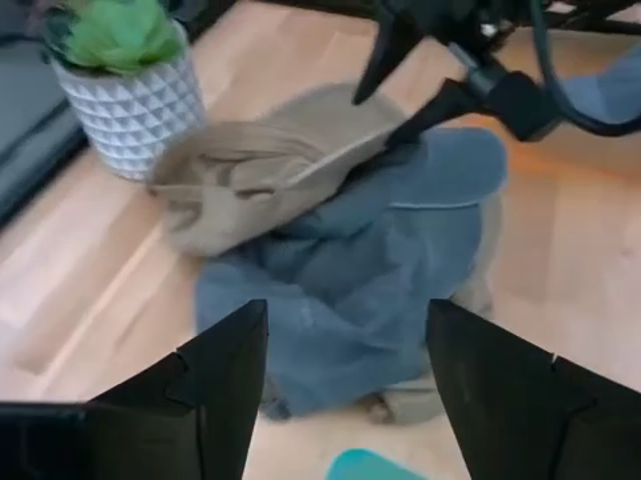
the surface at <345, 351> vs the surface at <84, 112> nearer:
the surface at <345, 351>
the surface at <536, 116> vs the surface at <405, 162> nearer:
the surface at <536, 116>
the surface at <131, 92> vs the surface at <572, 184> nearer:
the surface at <131, 92>
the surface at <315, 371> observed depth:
29.7 cm
